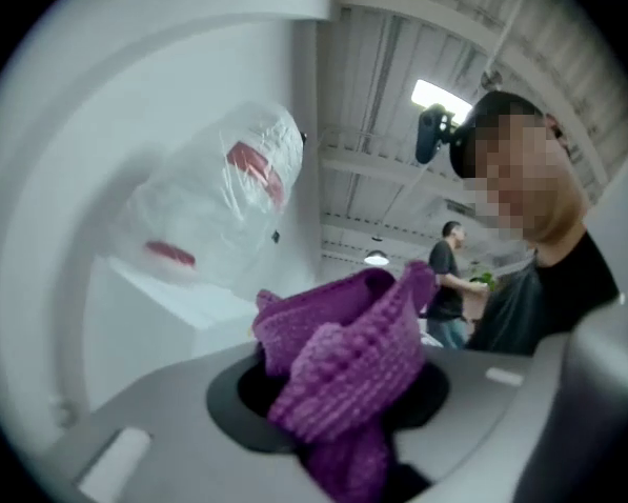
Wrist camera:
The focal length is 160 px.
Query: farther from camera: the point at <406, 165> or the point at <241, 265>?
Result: point at <406, 165>
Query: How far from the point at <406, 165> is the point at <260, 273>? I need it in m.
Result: 2.27
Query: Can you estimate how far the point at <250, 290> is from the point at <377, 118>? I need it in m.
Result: 2.22
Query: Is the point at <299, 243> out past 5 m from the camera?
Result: no
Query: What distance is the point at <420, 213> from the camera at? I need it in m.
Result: 2.60
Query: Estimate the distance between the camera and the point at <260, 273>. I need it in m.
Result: 1.23
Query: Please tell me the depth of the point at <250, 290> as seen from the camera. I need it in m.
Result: 1.11
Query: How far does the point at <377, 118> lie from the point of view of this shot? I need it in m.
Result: 1.47
